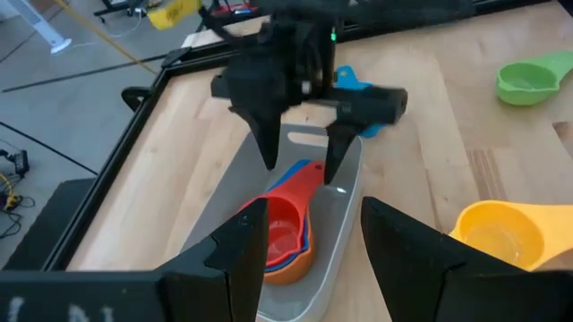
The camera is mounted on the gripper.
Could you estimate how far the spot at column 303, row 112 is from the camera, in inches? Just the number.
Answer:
18.0
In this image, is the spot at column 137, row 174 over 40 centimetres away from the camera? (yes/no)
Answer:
Yes
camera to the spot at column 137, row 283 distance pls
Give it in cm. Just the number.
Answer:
3.5
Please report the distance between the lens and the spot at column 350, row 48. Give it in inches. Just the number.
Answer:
20.6
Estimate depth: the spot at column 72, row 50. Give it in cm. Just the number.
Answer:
380.7
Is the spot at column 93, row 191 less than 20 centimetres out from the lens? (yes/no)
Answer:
No
